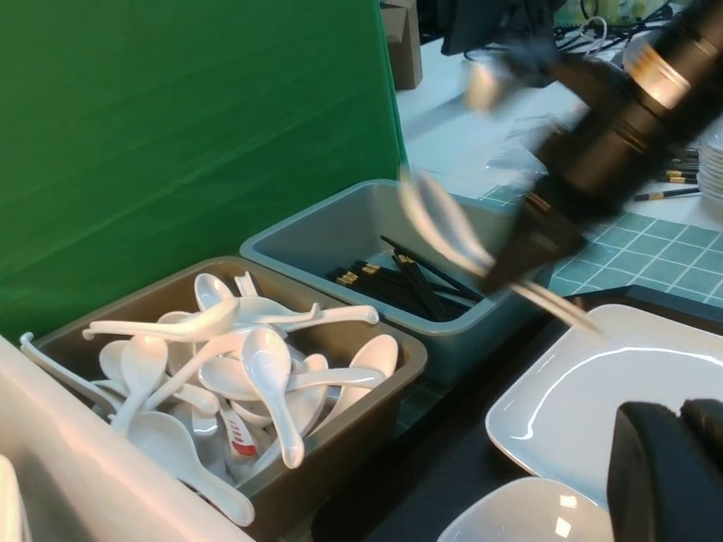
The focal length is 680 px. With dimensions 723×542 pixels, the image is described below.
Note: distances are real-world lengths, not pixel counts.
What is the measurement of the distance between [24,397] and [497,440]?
0.353 m

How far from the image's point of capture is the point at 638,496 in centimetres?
9.7

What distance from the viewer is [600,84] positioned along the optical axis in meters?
0.353

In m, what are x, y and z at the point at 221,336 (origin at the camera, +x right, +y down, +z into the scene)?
(-0.122, 0.057, 0.600)

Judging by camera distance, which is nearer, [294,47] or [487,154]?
[294,47]

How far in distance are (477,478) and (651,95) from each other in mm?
334

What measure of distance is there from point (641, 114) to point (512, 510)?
29.1 cm

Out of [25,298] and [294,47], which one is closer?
[25,298]

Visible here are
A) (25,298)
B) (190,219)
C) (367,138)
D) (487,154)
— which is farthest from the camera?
(487,154)

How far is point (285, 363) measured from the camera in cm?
57.7

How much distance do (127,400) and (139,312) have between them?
0.495ft

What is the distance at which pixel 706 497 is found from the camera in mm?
85

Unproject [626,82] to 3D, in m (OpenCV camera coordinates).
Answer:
(0.136, -0.097, 0.345)

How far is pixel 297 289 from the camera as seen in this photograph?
2.192 feet

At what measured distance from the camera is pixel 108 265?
68.4cm

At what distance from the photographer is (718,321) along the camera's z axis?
61.8 centimetres

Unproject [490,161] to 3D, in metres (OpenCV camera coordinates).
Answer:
(0.218, -0.185, 1.137)

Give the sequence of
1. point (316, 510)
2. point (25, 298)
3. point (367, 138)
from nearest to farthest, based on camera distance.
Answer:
point (316, 510), point (25, 298), point (367, 138)

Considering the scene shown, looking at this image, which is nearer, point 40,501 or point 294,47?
point 40,501

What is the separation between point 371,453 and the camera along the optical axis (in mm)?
564

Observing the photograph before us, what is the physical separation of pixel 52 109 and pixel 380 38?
0.403 m

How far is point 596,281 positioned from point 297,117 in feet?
1.292

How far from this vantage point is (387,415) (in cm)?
55.0
